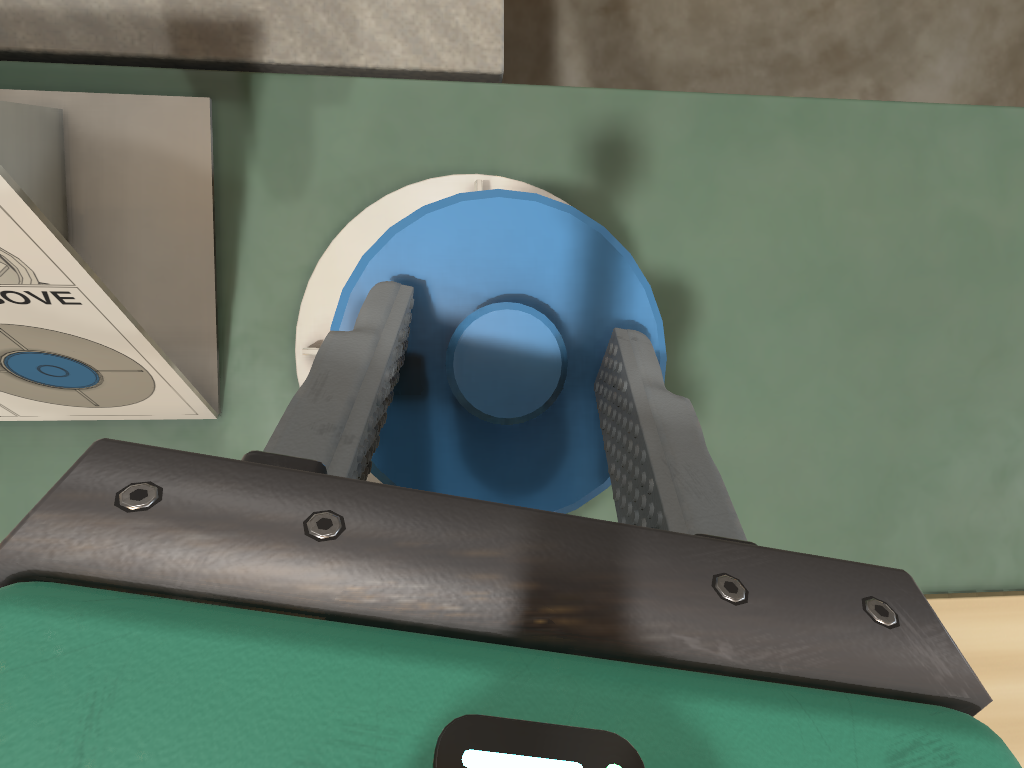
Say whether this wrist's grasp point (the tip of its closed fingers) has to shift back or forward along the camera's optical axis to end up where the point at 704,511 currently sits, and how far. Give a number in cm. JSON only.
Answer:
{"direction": "back", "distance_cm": 5.8}

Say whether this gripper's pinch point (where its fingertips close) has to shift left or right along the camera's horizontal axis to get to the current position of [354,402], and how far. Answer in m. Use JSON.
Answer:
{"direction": "left", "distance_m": 0.028}

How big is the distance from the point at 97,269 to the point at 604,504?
34.6cm

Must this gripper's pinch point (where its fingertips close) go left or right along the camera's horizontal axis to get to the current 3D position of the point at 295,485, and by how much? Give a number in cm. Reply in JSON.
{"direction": "left", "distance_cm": 2.6}

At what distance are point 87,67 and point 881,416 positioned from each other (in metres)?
0.552

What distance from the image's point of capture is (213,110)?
0.364 meters

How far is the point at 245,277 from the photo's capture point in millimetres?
372

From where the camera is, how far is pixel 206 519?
0.222 ft

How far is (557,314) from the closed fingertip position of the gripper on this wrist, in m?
0.017

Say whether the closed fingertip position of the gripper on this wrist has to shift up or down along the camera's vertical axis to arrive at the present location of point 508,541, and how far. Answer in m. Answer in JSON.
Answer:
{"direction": "down", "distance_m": 0.032}

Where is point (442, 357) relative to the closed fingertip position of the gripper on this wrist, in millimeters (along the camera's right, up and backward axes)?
(-18, -5, -5)

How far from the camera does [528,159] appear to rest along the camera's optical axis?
384 millimetres

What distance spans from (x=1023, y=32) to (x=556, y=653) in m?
1.844

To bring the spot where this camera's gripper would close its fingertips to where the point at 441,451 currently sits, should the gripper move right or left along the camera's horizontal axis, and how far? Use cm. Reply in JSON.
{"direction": "left", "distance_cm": 1.9}

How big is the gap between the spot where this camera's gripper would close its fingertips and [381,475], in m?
0.053

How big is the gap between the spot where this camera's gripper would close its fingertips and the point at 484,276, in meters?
0.019

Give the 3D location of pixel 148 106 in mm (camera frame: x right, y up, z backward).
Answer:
(-215, 164, -357)

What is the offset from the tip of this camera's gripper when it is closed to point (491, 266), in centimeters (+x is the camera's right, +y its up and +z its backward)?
(-0.5, 2.0, -0.5)

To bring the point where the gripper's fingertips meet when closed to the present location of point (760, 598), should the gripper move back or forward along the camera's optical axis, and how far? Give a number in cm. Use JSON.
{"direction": "back", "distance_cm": 8.9}

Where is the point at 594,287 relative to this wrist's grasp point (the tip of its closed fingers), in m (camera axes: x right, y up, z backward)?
(0.025, 0.015, -0.008)
